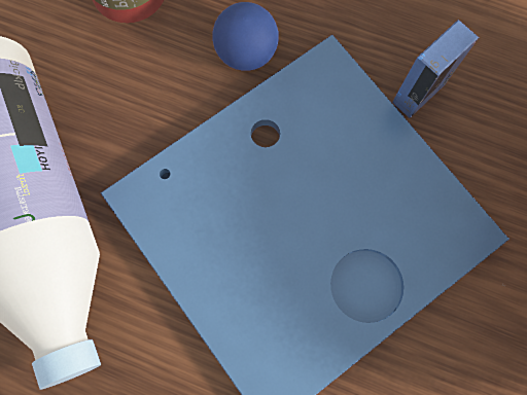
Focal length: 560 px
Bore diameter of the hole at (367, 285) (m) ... 0.041 meters
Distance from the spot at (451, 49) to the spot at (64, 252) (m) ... 0.222 meters
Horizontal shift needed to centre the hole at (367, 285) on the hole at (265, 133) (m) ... 0.106 meters
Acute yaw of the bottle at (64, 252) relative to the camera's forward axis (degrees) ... 24 degrees
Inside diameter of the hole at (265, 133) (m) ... 0.018 meters
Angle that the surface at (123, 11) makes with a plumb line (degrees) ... 1 degree
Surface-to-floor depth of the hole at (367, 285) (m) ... 0.005 meters
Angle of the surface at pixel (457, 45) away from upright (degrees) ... 89 degrees
